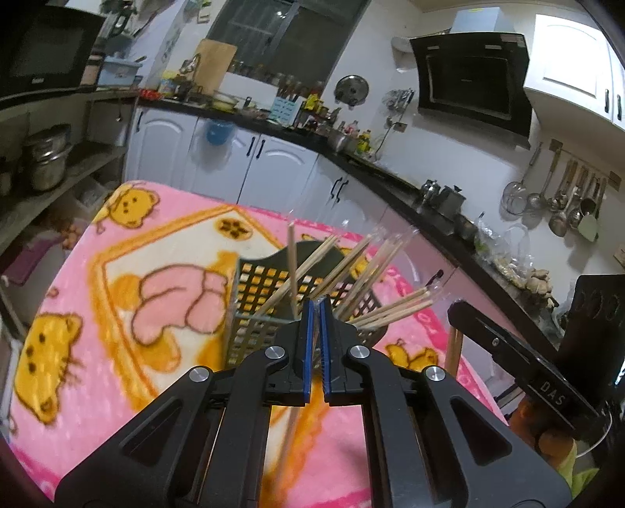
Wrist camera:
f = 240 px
The distance between the lens and the spot at (115, 268) is 0.282 metres.
The scene depth at the spot at (502, 362) is 0.101 metres.
The actual distance between the spot at (488, 374) and the spot at (481, 78) is close to 1.339 metres.
The spot at (186, 148) sits 1.238 metres from the camera.
